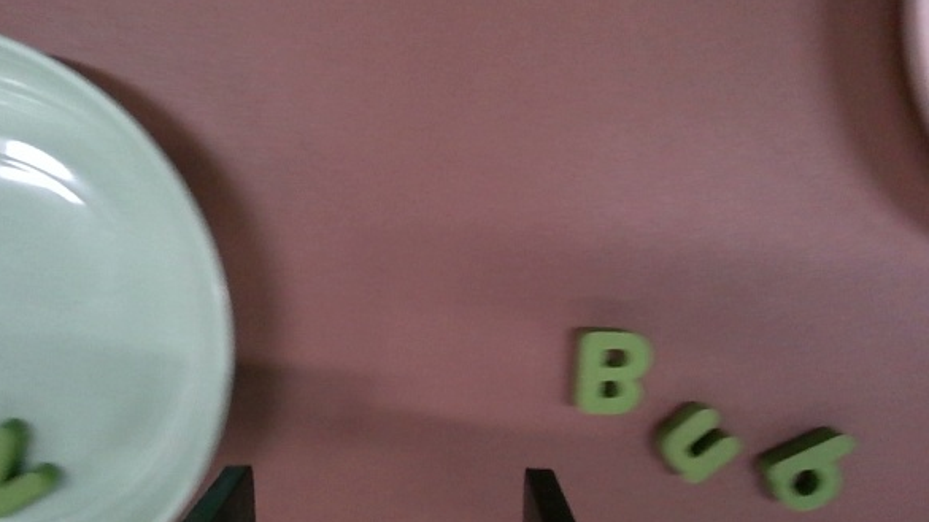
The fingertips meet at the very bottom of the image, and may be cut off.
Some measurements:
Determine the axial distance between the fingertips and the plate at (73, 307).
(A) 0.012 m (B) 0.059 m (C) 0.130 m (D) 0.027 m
B

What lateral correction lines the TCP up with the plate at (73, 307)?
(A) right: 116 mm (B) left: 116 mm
B

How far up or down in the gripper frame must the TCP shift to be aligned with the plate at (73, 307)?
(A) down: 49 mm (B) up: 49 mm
B

